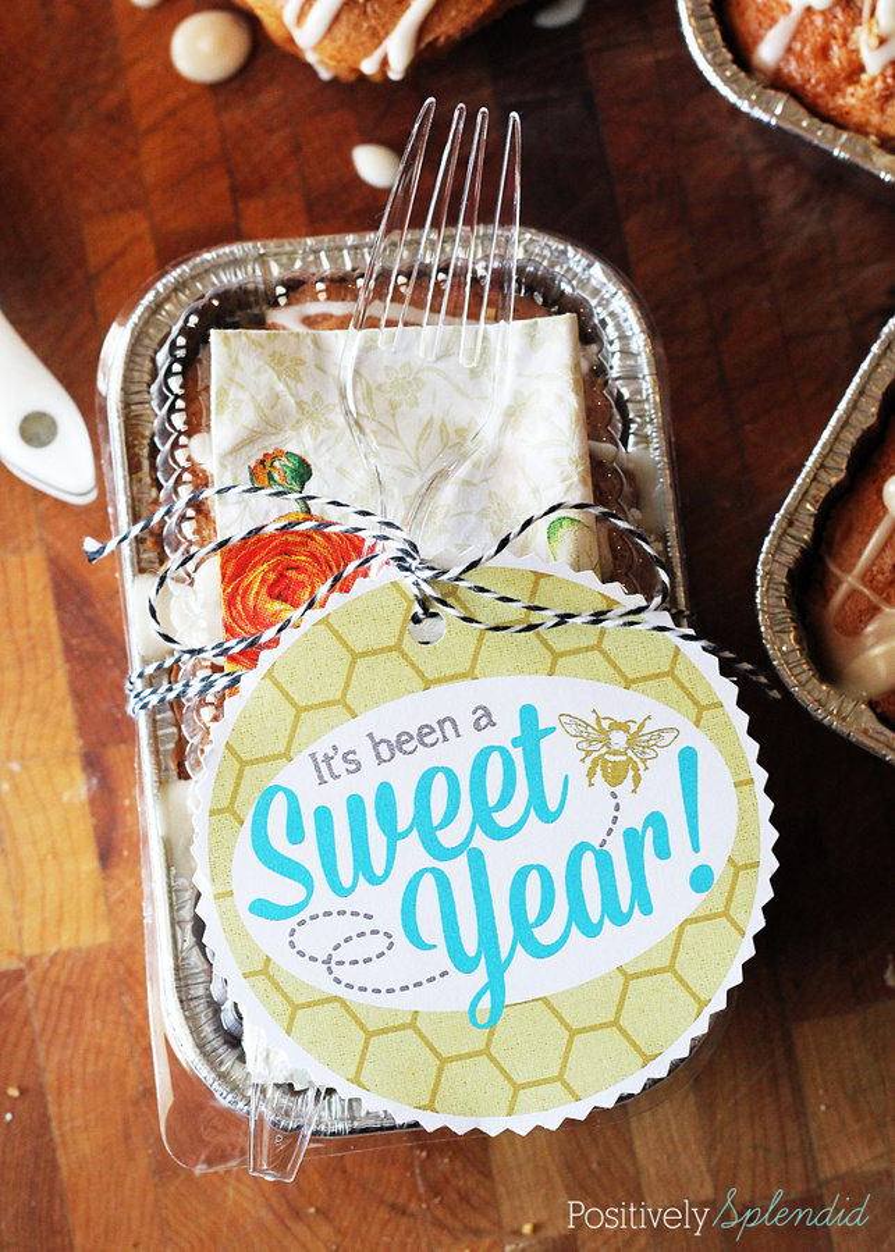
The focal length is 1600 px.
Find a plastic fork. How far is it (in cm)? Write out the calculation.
Position in the image: (436, 295)
Endpoints: (398, 520), (465, 107)
Span in pixels = sqrt((465 - 398)**2 + (520 - 107)**2) = 418 px
Real span ~ 7.1 cm
Distance = focal length * real span / span in pixels = 1600 * 7.1 / 418 = 27.2 cm
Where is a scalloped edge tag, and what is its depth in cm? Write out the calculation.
Position in the image: (448, 852)
Endpoints: (198, 860), (770, 847)
Span in pixels = sqrt((770 - 198)**2 + (860 - 847)**2) = 572 px
Real span ~ 8.5 cm
Distance = focal length * real span / span in pixels = 1600 * 8.5 / 572 = 23.8 cm
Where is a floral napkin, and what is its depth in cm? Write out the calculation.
Position in the image: (401, 445)
Endpoints: (215, 476), (585, 426)
Span in pixels = sqrt((585 - 215)**2 + (476 - 426)**2) = 373 px
Real span ~ 6.2 cm
Distance = focal length * real span / span in pixels = 1600 * 6.2 / 373 = 26.6 cm
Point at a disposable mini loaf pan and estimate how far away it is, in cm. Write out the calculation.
Position in the image: (134, 495)
Endpoints: (169, 1142), (524, 231)
Span in pixels = sqrt((524 - 169)**2 + (1142 - 231)**2) = 978 px
Real span ~ 17.3 cm
Distance = focal length * real span / span in pixels = 1600 * 17.3 / 978 = 28.3 cm
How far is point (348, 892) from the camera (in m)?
0.237
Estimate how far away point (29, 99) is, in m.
0.326
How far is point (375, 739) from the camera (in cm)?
23.7
